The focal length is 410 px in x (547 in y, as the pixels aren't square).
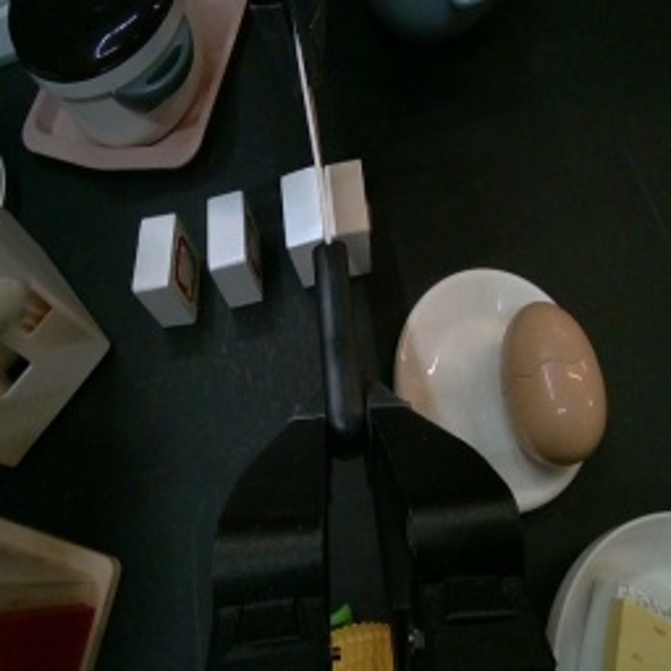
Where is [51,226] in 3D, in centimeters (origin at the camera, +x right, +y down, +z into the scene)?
(-20.5, -6.0, 29.2)

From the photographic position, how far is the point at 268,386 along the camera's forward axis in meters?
0.233

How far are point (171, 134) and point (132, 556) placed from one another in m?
0.218

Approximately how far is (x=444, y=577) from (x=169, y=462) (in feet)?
0.629

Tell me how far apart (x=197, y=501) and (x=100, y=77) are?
200 millimetres

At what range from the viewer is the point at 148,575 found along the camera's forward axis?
209mm

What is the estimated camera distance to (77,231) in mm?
287

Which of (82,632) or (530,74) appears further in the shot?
(530,74)

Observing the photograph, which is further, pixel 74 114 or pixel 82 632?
pixel 74 114

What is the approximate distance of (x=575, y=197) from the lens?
0.246 meters

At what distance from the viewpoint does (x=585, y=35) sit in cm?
28.3

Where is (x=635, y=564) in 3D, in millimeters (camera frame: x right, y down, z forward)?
(131, 75, 179)

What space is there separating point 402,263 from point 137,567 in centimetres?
19.2

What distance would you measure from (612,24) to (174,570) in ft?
1.248

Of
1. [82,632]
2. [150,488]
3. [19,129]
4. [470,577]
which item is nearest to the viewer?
[470,577]

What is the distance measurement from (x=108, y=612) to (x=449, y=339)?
203mm

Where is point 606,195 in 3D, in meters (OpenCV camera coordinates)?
(0.162, -0.064, 0.244)

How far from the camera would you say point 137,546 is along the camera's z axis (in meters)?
0.215

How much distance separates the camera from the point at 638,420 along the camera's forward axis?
20.5 cm

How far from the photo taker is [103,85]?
9.93 inches

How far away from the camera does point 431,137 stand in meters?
0.273

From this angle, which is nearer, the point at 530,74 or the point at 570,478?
the point at 570,478

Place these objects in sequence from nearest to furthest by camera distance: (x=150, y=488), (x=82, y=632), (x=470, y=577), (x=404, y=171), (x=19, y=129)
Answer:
(x=470, y=577) < (x=82, y=632) < (x=150, y=488) < (x=404, y=171) < (x=19, y=129)
